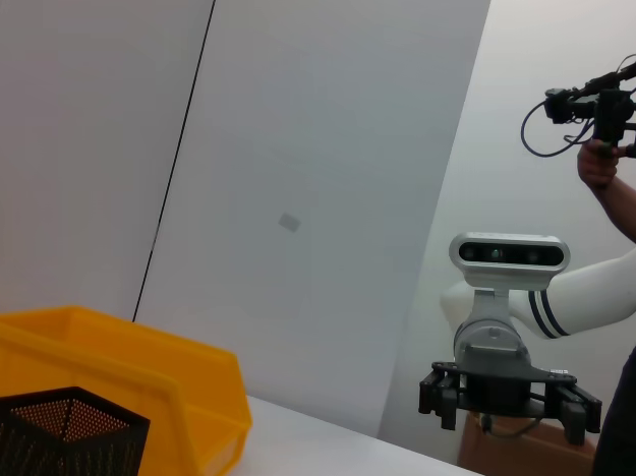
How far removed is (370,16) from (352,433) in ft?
1.977

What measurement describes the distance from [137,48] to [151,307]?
397 mm

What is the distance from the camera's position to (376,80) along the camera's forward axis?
0.923 m

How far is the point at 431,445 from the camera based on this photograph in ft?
8.884

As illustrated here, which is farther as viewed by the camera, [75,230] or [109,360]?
[75,230]

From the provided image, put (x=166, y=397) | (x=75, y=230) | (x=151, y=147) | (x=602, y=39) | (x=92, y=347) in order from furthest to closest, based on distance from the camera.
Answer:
(x=602, y=39), (x=151, y=147), (x=75, y=230), (x=92, y=347), (x=166, y=397)

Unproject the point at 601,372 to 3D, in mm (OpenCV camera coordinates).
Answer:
(1318, 628, 2918)

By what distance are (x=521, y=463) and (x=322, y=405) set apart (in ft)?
6.248

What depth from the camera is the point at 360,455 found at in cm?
78.0

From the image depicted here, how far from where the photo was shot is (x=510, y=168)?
2526 mm

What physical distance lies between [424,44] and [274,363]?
524 mm

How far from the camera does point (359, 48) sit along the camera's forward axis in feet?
3.041

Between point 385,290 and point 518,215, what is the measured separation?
5.792 feet

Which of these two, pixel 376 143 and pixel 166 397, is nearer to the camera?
pixel 166 397

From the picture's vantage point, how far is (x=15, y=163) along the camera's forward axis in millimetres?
625

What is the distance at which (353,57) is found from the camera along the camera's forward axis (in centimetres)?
92.8

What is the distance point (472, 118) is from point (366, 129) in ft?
5.732

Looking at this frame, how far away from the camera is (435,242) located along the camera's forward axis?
101.18 inches

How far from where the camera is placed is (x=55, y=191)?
2.292ft

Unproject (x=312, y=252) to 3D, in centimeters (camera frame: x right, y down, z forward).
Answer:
(-0.8, 2.2, 93.4)

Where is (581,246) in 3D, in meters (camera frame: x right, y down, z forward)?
(1.046, 0.035, 2.494)

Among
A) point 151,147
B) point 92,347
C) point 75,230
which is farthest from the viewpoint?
point 151,147

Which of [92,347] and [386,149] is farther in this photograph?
[386,149]
